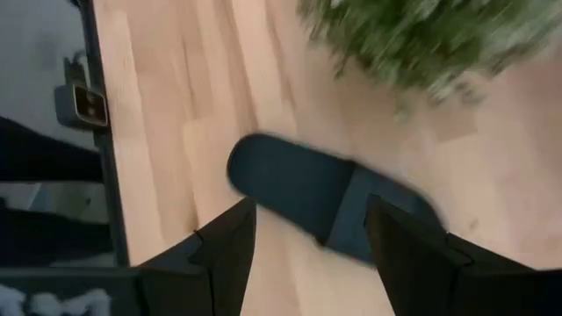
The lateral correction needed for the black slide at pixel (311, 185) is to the right.
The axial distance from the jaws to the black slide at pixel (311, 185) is 18cm.
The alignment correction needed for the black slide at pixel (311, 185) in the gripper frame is 2cm right and 8cm down.
